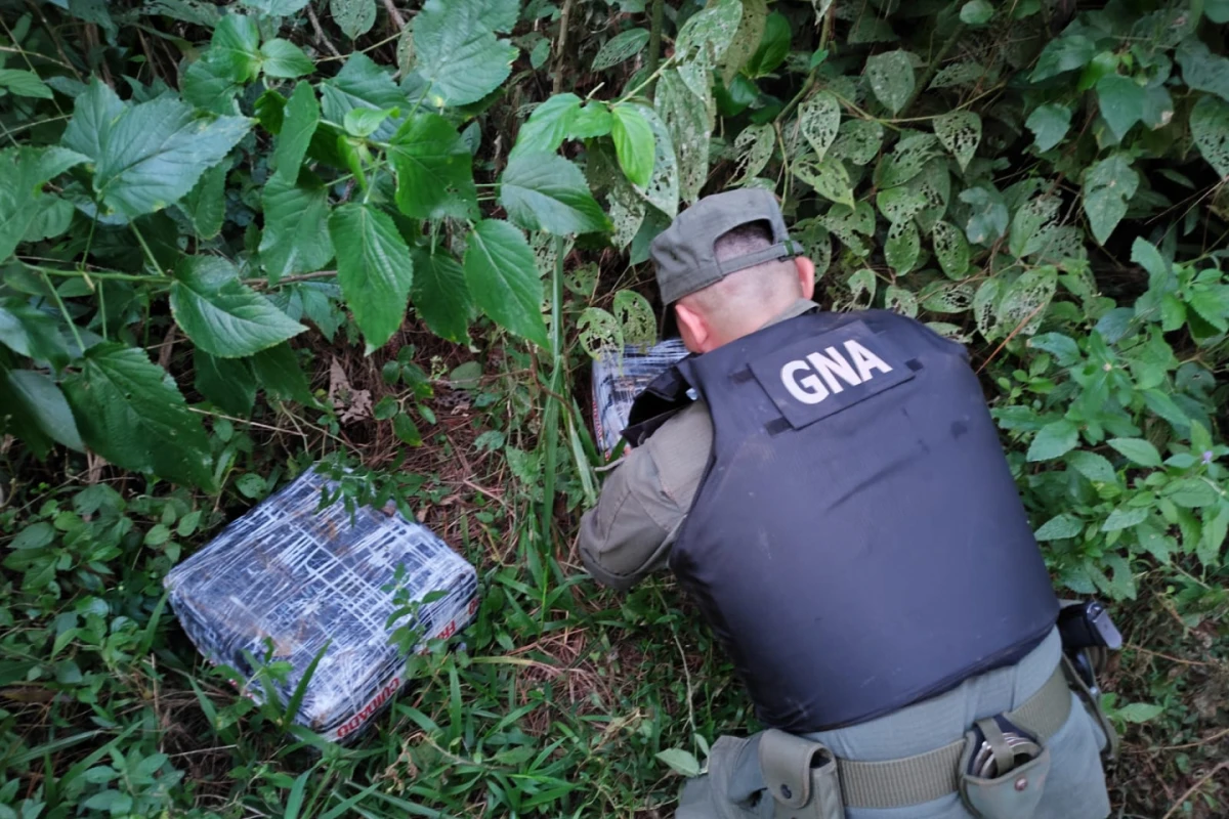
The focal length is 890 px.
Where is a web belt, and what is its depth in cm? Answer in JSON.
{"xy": [946, 759], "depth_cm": 103.0}
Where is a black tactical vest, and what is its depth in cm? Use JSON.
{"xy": [852, 517], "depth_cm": 102.5}
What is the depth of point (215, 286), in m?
0.92
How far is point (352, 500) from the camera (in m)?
1.49
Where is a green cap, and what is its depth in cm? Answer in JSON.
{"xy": [703, 233], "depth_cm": 120.4}
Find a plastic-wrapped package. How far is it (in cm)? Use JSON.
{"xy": [322, 598], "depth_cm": 139.5}
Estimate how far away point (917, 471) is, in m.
1.05
